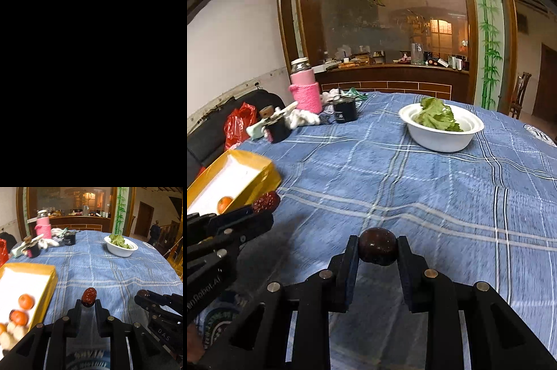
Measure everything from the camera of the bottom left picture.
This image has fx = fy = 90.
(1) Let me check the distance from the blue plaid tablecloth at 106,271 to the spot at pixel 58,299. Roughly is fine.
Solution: Around 16 cm.
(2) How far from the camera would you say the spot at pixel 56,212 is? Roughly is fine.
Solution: Around 91 cm.
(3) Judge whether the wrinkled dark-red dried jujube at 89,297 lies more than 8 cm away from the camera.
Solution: Yep.
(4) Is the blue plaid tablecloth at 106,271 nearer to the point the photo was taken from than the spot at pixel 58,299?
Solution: Nope.
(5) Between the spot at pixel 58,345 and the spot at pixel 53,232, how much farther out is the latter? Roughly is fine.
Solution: Around 38 cm.
